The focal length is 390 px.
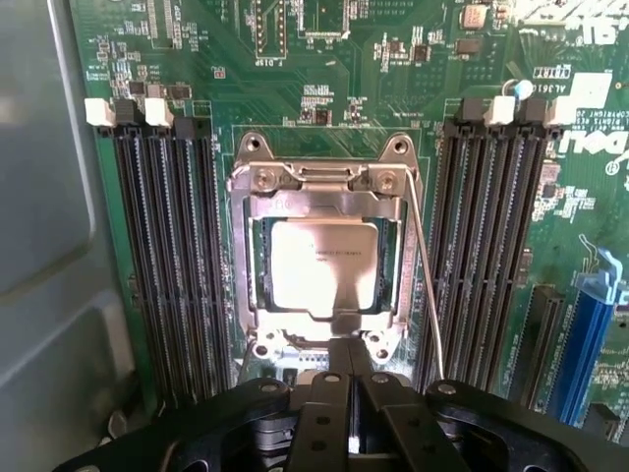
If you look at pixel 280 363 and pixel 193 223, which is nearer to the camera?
pixel 193 223

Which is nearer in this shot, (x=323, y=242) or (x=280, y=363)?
(x=323, y=242)

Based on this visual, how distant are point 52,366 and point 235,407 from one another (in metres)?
0.085

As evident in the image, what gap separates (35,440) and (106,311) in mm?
54

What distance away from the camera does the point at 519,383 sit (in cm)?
17.9

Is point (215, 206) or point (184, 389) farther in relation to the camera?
point (184, 389)

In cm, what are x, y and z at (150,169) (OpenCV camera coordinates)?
(-6.3, -2.7, 14.9)

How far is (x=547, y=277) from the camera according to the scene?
0.164 meters

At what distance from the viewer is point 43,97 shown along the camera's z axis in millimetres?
127

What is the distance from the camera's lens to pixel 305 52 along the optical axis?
0.136m

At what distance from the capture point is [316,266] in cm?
15.7

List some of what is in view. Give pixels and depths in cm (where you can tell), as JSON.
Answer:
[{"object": "cover", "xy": [319, 186], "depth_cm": 14.7}, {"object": "thin wire lever", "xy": [428, 285]}, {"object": "socket", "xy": [259, 347], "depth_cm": 18.0}, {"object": "cpu", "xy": [319, 267], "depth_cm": 15.7}]

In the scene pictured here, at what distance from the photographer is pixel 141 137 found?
13.5 centimetres

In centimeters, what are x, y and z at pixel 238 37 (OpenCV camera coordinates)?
(-2.7, -7.1, 13.5)

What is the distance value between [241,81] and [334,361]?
104mm

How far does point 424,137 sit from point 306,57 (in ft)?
0.171

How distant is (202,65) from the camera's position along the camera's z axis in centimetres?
13.9

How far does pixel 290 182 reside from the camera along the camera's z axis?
0.149m
